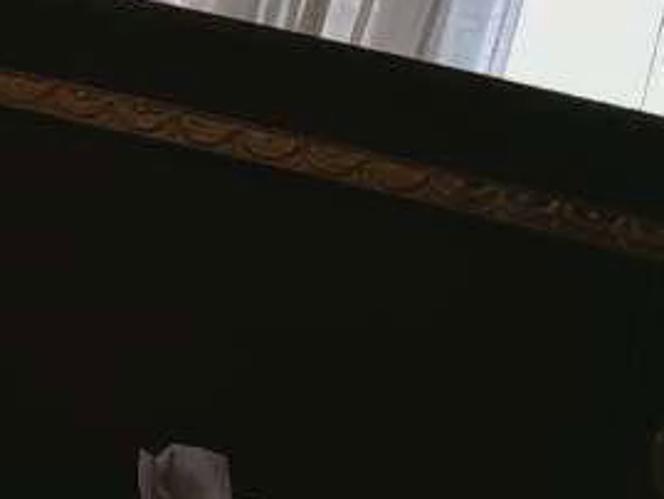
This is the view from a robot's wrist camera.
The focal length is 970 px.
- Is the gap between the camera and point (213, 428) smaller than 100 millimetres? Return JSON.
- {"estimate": false}
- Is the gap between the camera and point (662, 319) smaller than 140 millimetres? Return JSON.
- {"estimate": false}
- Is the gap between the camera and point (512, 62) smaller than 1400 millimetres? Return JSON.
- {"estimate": false}
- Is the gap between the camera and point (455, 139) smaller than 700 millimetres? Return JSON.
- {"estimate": true}
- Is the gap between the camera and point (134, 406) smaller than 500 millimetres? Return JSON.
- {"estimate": true}
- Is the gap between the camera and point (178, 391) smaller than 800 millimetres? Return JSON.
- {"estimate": true}
